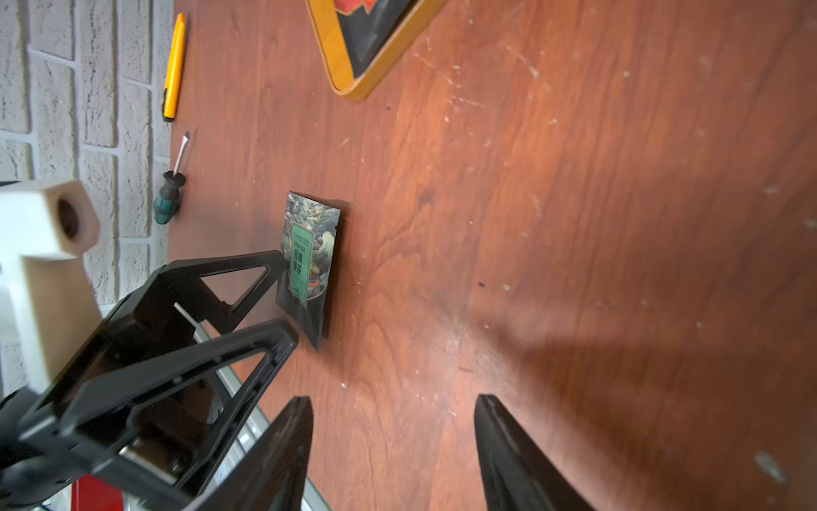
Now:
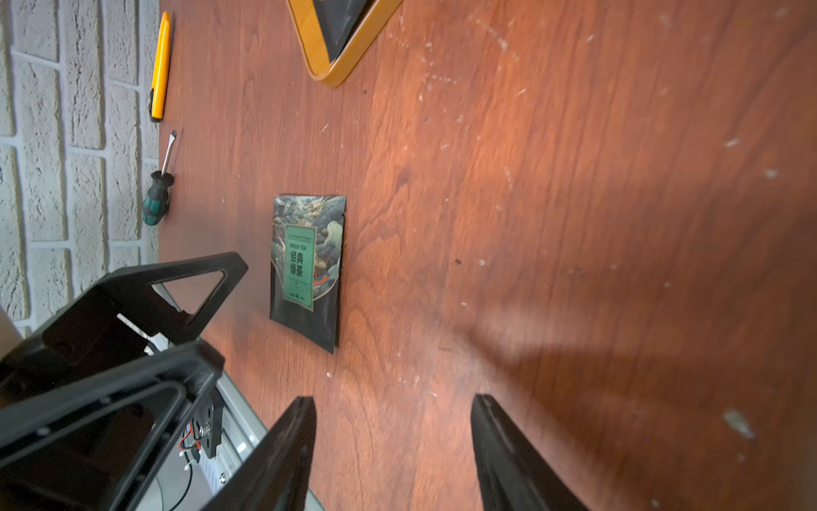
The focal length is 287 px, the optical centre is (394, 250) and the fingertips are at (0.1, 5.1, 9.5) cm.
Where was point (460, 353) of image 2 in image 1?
[481, 375]
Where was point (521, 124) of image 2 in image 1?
[551, 153]
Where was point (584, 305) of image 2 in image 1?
[612, 336]
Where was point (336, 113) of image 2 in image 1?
[357, 127]
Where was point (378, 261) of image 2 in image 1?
[397, 277]
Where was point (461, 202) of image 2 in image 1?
[486, 226]
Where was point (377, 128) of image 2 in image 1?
[400, 145]
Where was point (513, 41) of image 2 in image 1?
[545, 71]
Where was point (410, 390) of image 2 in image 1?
[428, 407]
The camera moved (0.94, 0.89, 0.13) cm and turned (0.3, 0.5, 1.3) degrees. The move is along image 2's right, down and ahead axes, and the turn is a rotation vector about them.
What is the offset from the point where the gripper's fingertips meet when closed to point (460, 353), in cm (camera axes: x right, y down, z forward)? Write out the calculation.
In image 1: (481, 375)
Lens distortion: small
With the camera's turn undone = (481, 375) rotated by (-0.3, -0.5, -1.3) degrees = (481, 374)
Disparity in x = 481 - 460 = 21 px
Pixels from centre = 481 - 394 = 87 px
Depth = (focal length * move right - pixels from centre * move ahead) / disparity = (287 * 0.94 - 87 * 0.13) / 21 = (269.78 - 11.31) / 21 = 258.47 / 21 = 12.3 cm
Right of the camera ~ 2.8 cm
Down from the camera ~ 4.1 cm
Offset = (right, down, depth) - fingertips = (2.8, 4.1, 12.3) - (0.1, 5.1, 9.5) = (2.7, -1.0, 2.8) cm
Between the fingers? no
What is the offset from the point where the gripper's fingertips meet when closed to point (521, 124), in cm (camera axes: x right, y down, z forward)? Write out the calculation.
In image 1: (551, 153)
Lens distortion: small
With the camera's turn undone = (551, 153) rotated by (-0.3, -0.5, -1.3) degrees = (545, 152)
Disparity in y = 152 - 124 = 28 px
Pixels from centre = 152 - 250 = -98 px
Depth = (focal length * move down - pixels from centre * move ahead) / disparity = (287 * 0.89 - (-98) * 0.13) / 28 = (255.43 - (-12.74)) / 28 = 268.17 / 28 = 9.6 cm
Right of the camera ~ 4.3 cm
Down from the camera ~ -3.9 cm
Offset = (right, down, depth) - fingertips = (4.3, -3.9, 9.6) - (0.1, 5.1, 9.5) = (4.2, -9.0, 0.1) cm
Between the fingers? no
